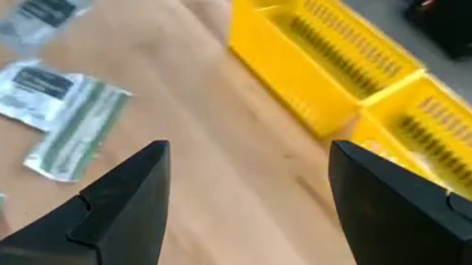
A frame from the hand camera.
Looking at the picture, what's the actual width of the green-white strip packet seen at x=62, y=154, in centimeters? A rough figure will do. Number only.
3
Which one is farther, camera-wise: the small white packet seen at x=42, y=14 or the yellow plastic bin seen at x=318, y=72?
yellow plastic bin
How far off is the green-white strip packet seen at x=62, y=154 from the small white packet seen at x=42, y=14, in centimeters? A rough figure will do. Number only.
9
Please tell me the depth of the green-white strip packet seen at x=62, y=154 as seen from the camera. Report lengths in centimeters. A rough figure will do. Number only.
26
